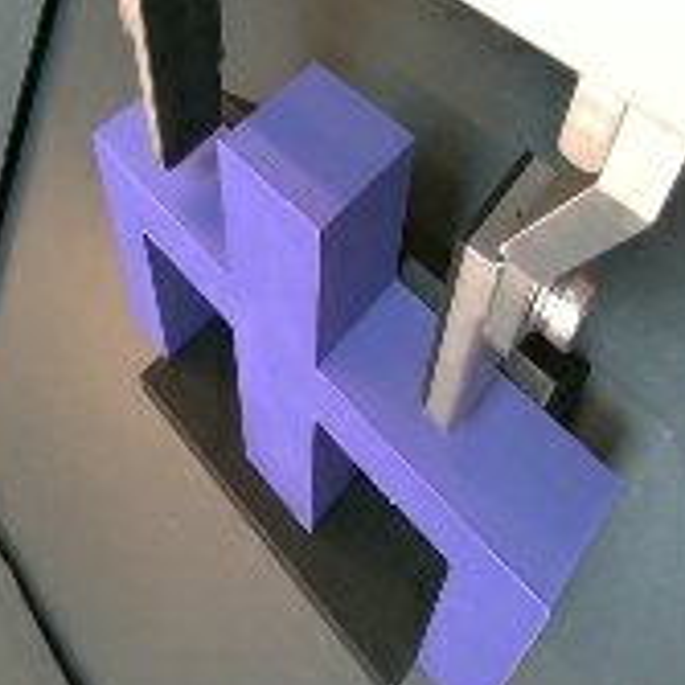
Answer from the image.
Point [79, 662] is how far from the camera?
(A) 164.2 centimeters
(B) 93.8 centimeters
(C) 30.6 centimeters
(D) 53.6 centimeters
C
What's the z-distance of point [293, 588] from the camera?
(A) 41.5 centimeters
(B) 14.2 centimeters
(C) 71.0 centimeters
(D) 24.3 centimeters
D
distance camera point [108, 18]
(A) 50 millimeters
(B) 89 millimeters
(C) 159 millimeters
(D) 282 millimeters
D
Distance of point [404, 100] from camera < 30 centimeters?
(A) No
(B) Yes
B
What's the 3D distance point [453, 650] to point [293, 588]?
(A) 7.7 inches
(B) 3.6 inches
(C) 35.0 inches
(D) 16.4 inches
B
